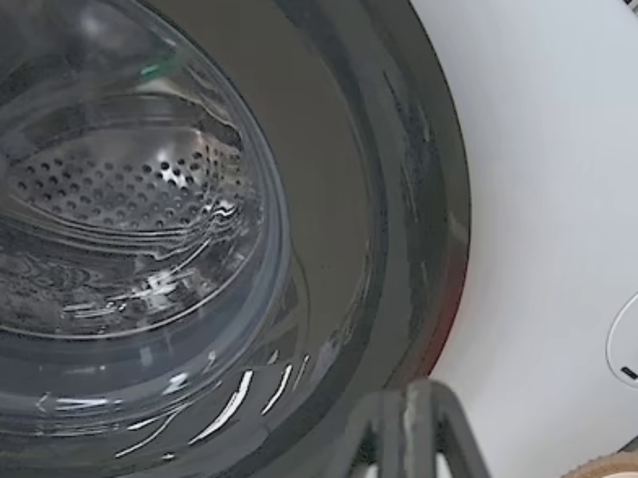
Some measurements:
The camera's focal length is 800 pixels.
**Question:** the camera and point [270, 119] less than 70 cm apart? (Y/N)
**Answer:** Y

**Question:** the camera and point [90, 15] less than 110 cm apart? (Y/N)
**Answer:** Y

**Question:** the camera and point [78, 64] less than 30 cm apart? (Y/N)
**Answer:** N

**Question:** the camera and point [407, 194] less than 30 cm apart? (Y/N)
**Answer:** N

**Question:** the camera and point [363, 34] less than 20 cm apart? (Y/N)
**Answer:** N

